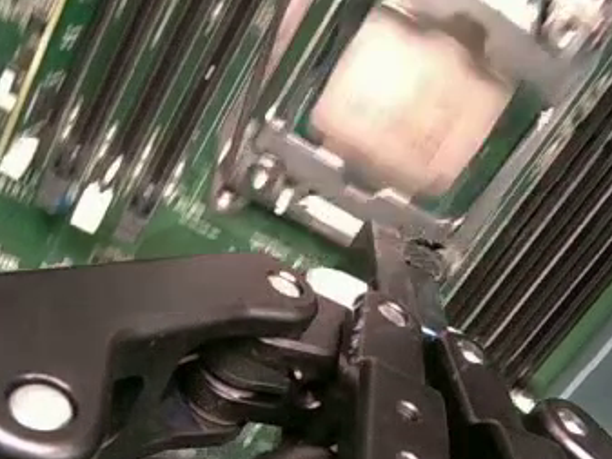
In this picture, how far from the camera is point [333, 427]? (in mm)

approx. 97 mm

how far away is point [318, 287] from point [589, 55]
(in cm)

approx. 11 cm

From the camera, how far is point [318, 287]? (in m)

approx. 0.13 m

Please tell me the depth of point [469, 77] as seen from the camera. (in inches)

approx. 7 in

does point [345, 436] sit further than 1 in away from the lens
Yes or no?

yes

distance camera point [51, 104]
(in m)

approx. 0.18 m

